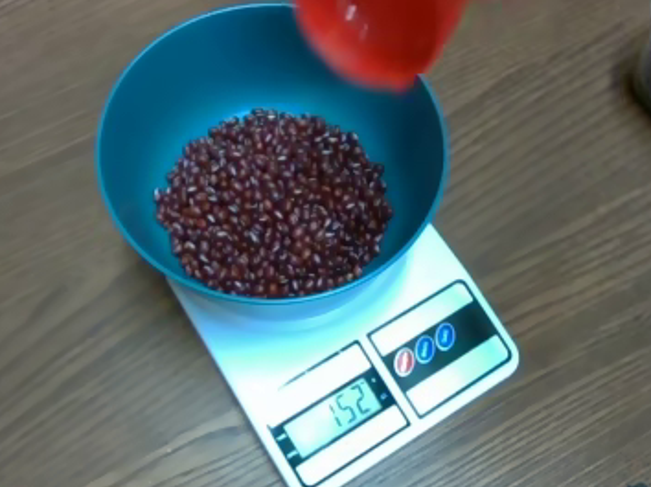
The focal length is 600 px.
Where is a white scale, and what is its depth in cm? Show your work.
Pixel: (348, 379)
Endpoints: (237, 398), (461, 266)
Size in the image = sqrt((461 - 237)**2 + (398 - 266)**2) = 260 px
True size ~ 15.1 cm
Distance = focal length * true size / size in the image = 600 * 15.1 / 260 = 34.8 cm
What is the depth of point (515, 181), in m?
0.403
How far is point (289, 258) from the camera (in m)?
0.314
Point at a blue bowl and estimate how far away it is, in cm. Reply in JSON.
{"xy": [234, 65], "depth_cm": 33.4}
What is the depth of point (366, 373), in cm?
33.4
